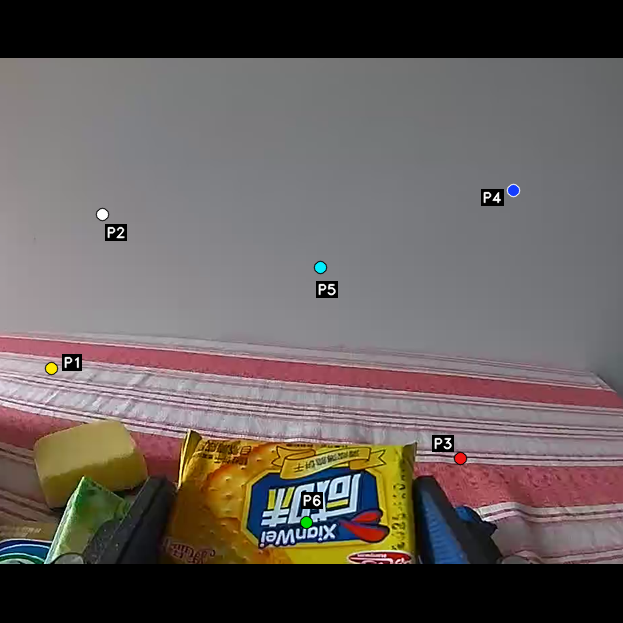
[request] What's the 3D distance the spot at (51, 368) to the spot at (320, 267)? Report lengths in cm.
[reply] 31.6
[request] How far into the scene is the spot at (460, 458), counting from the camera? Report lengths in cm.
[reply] 27.6
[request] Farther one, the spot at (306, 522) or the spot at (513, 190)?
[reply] spot at (513, 190)
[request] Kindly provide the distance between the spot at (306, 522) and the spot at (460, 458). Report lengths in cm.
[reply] 22.4
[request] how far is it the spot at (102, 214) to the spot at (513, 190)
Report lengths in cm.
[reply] 48.1
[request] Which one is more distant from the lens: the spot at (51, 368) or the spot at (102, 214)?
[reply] spot at (102, 214)
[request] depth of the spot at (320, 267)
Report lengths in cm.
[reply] 45.7
